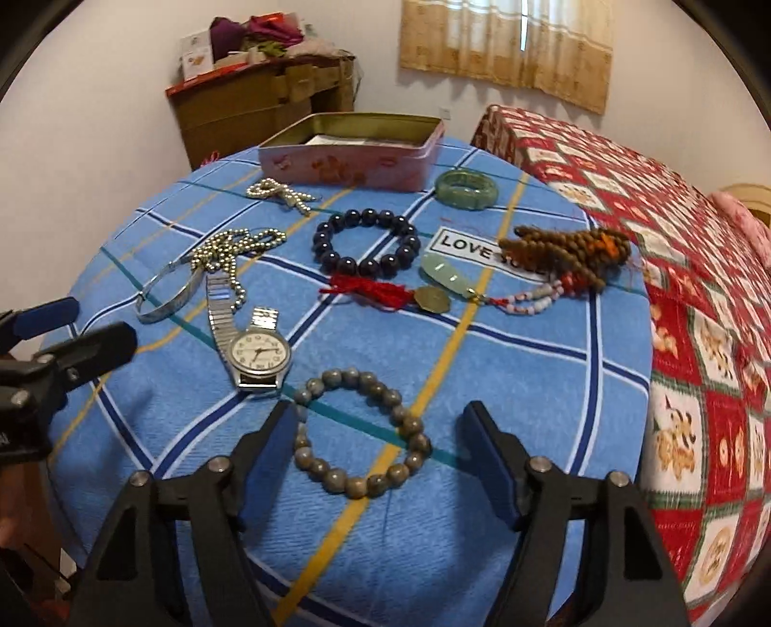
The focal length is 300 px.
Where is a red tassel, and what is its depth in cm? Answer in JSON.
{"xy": [389, 294], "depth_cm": 17.2}
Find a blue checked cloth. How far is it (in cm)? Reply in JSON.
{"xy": [563, 377], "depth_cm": 12.5}
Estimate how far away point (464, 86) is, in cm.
146.3
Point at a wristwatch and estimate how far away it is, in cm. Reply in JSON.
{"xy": [258, 356], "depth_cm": 14.1}
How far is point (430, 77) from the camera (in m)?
1.47
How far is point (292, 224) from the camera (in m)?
0.24
